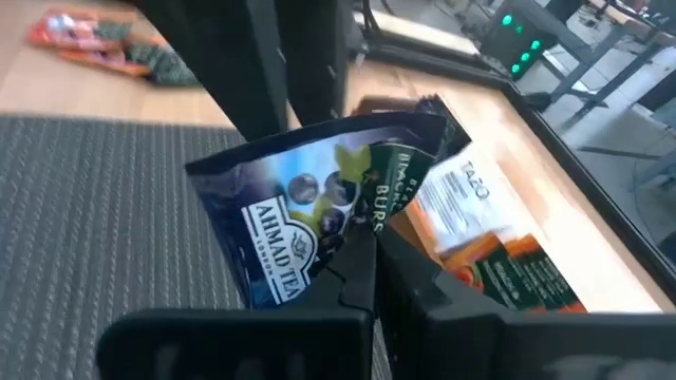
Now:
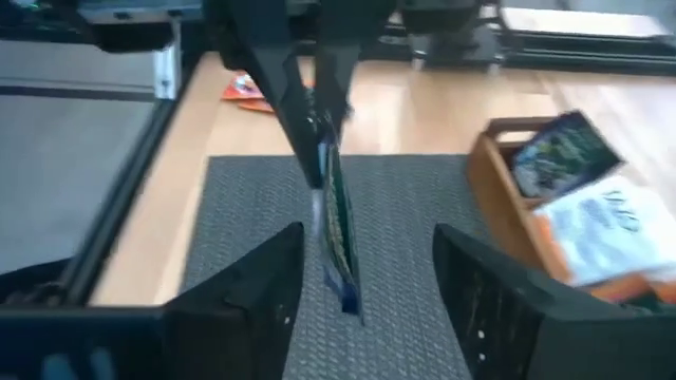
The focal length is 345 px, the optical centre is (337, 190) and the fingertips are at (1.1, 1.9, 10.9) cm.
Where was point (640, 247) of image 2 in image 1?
[489, 211]
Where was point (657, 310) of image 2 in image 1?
[506, 263]
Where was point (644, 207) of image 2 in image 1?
[490, 177]
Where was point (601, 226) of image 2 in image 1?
[459, 195]
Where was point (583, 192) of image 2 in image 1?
[444, 166]
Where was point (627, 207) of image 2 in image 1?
[477, 177]
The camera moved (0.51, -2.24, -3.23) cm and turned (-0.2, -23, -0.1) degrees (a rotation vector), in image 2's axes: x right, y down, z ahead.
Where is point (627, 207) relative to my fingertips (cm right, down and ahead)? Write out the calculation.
In image 1: (477, 177)
Lens distortion: small
With the camera's turn undone = (477, 177) rotated by (0.2, 23, 0.1) degrees = (683, 172)
Parallax in x = 683 - 627 = 56 px
Pixels from centre = 683 - 337 = 346 px
Depth = (focal length * move right - pixels from centre * move ahead) / parallax = (345 * 0.51 - 346 * (-3.23)) / 56 = (175.95 - (-1117.58)) / 56 = 1293.53 / 56 = 23.1 cm
Right of the camera ≈ 19.8 cm
Down from the camera ≈ 1.2 cm
From the fingertips = (right, down, depth) - fingertips = (19.8, 1.2, 23.1) - (1.1, 1.9, 10.9) = (18.7, -0.7, 12.2) cm
Between the fingers? no
